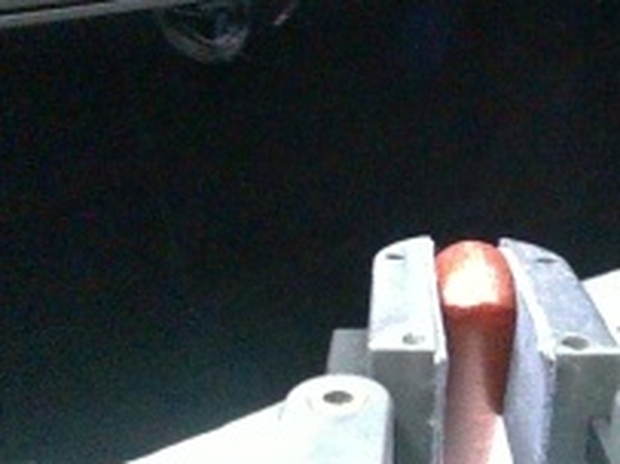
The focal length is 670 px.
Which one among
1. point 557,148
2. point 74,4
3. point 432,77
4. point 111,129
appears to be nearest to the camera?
point 74,4

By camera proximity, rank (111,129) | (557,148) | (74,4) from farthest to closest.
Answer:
1. (557,148)
2. (111,129)
3. (74,4)

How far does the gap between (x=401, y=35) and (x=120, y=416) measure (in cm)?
81.3

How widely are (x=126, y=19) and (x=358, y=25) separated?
0.351 metres

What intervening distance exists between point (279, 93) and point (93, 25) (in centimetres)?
28.2

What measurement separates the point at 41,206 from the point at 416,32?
0.650 m

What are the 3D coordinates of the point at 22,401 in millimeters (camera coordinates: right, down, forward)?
(-454, 273, 1128)

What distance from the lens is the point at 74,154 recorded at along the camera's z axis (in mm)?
1016

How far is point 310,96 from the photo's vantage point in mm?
1097

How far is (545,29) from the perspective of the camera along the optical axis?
47.55 inches

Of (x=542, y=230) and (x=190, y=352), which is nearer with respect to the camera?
(x=190, y=352)

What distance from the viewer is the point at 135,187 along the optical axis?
3.483 feet

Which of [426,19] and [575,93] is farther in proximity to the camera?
[575,93]

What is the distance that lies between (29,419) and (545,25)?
3.720 ft

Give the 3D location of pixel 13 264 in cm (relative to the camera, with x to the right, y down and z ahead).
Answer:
(-43.2, 4.8, 104.6)

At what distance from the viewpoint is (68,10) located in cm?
88.8

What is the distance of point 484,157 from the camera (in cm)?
126.6

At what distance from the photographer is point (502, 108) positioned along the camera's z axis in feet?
4.066

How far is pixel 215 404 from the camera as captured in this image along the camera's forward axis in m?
1.253

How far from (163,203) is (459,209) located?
1.849ft

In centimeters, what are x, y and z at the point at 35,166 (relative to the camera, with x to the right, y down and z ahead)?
(-38.5, -9.3, 100.4)

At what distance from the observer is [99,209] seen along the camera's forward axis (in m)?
1.057
